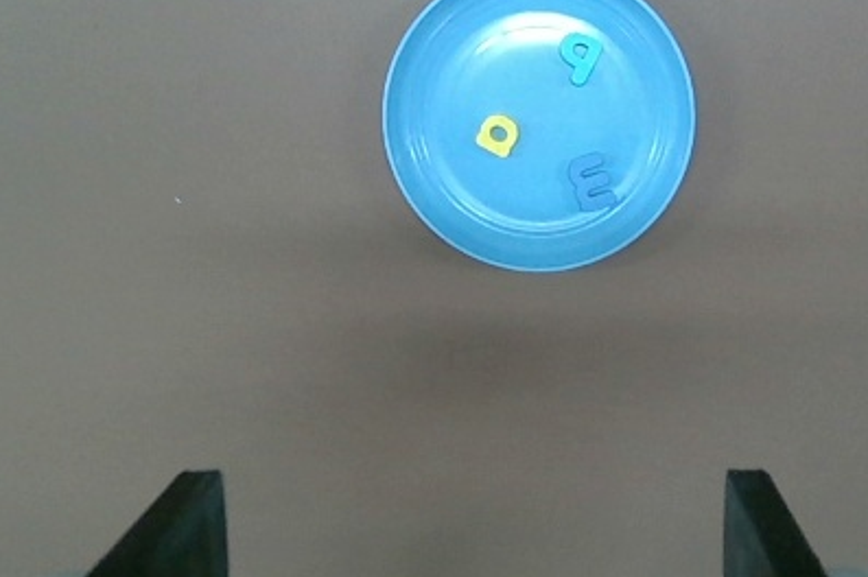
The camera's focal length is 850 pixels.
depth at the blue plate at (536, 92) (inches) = 21.9
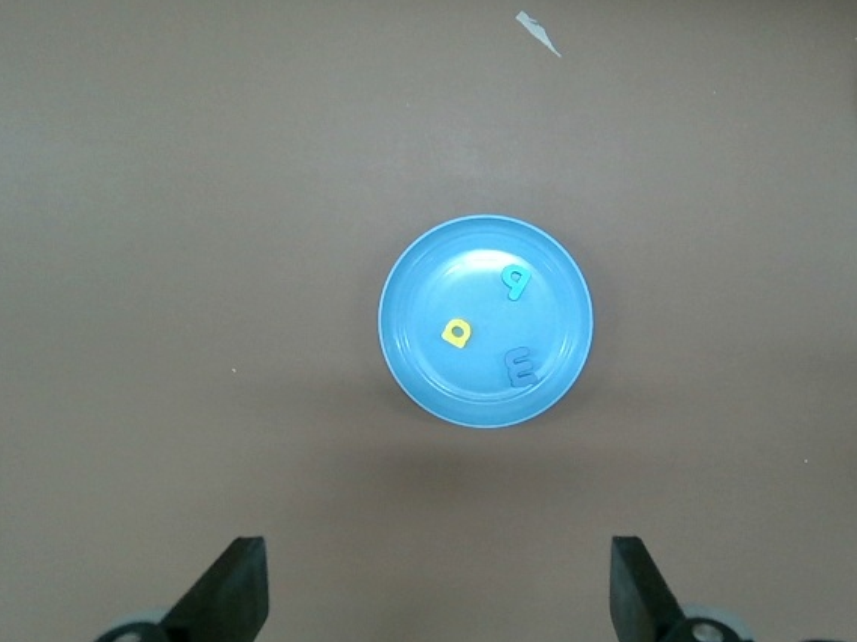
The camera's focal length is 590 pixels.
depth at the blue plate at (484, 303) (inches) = 22.0
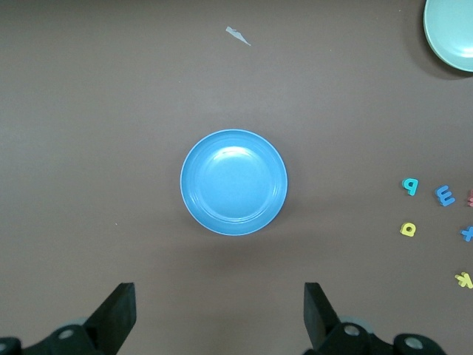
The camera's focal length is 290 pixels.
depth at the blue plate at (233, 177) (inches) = 21.6
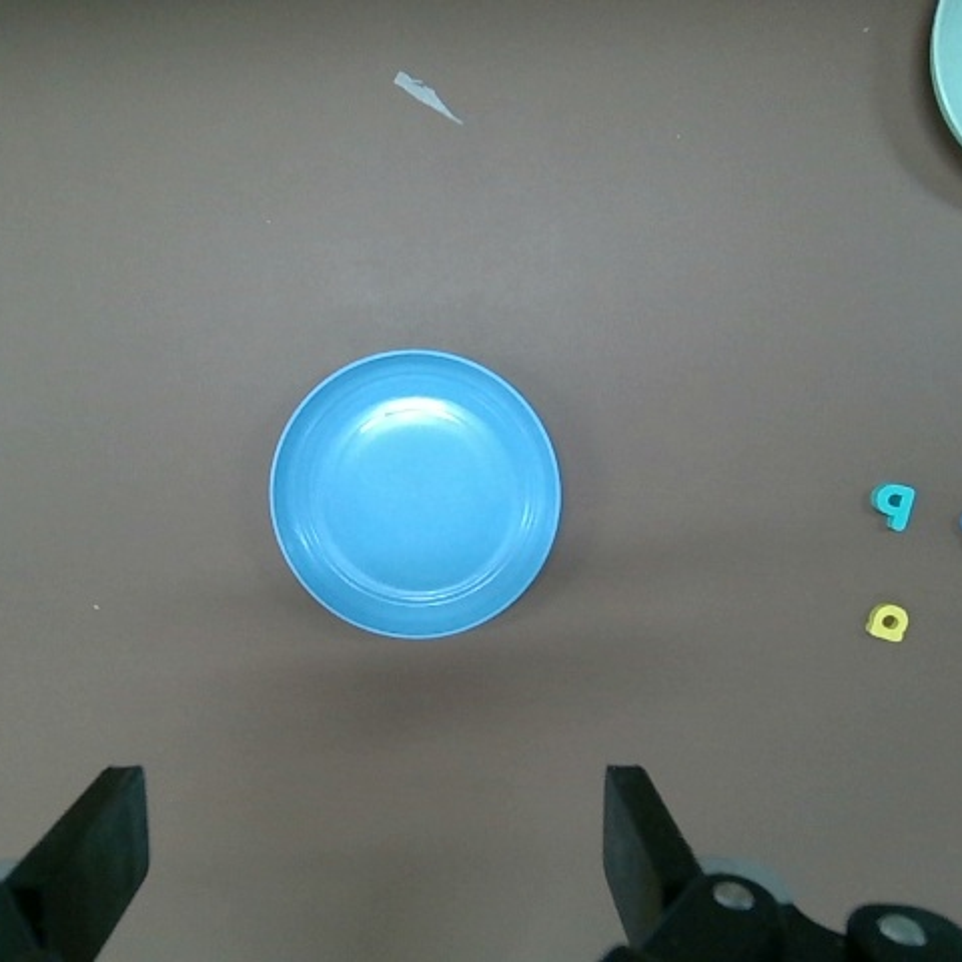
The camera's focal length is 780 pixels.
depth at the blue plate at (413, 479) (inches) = 21.6
